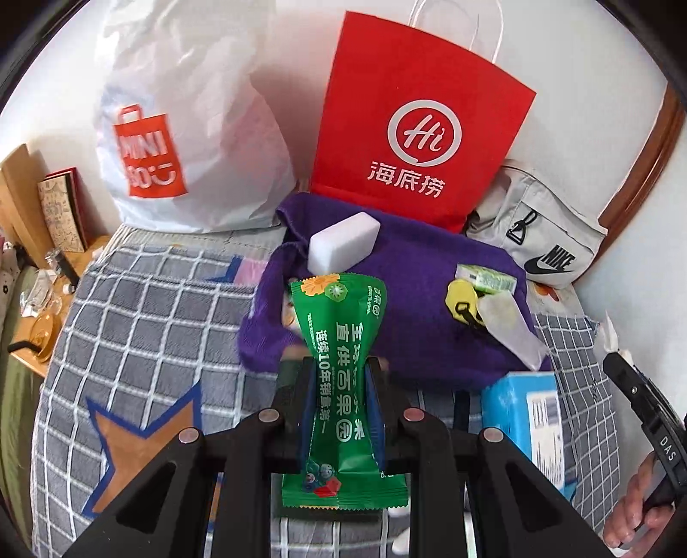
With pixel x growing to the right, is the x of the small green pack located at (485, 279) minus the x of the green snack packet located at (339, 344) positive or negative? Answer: positive
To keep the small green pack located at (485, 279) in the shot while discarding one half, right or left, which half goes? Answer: left
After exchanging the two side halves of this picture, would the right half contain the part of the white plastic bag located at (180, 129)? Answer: yes
